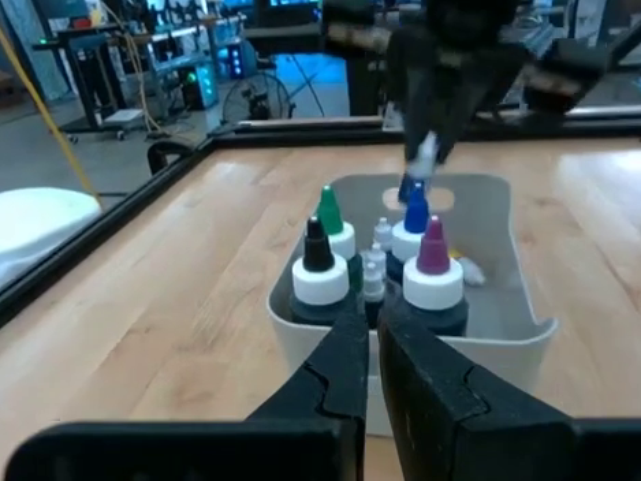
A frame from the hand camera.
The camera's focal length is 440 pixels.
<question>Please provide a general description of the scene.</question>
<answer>A light grey bin stands on a wooden tabletop with a black edge, holding several dark bottles with white collars and colored tips, along with some small clear bottles. Black gripper fingers extend from the bottom of the photo, and another dark, blurred gripper reaches toward the bin from above. The background is a cluttered workspace with desks, equipment and a fan.</answer>
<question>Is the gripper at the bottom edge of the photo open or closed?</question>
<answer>Closed, or nearly so</answer>
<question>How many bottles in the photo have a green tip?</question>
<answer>One</answer>
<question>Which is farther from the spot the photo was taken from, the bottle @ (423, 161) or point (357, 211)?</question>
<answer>Point (357, 211) is farther.</answer>
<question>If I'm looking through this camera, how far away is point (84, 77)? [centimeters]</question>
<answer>Depth: 355.7 centimeters.</answer>
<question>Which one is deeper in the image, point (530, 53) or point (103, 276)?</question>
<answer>That would be point (103, 276).</answer>
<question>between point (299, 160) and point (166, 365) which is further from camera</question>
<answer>It would be point (299, 160).</answer>
